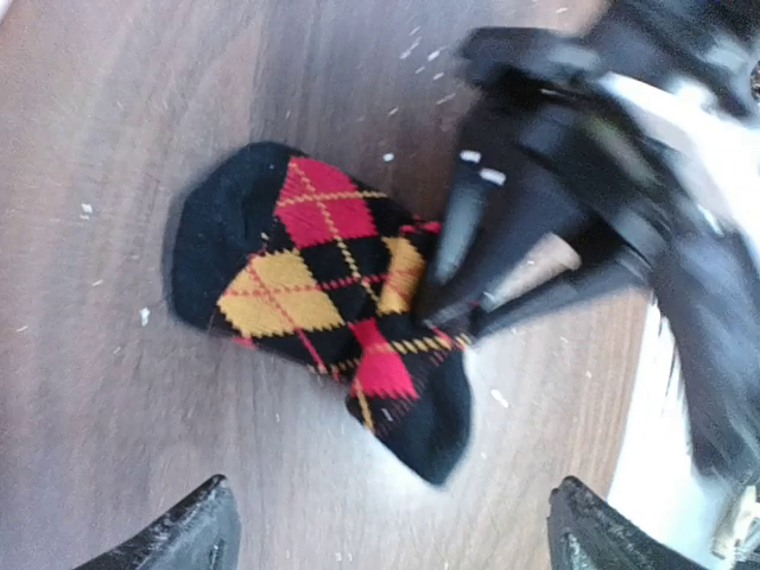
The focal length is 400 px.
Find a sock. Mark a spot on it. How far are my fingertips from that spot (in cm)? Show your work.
Where the fingertips would meet: pixel (394, 504), depth ≈ 9.3 cm
Sock: pixel (299, 261), depth ≈ 14.5 cm
Forward = object depth - fingertip depth = 14.5 - 9.3 = 5.2 cm
Right of the fingertips ≈ -3.5 cm
Down from the fingertips ≈ -6.6 cm
Total distance = √(forward² + right² + down²) = √(5.2² + (-3.5)² + (-6.6)²) = 9.1 cm
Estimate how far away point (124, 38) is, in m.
0.119
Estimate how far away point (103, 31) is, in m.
0.115
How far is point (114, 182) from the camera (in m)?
0.124
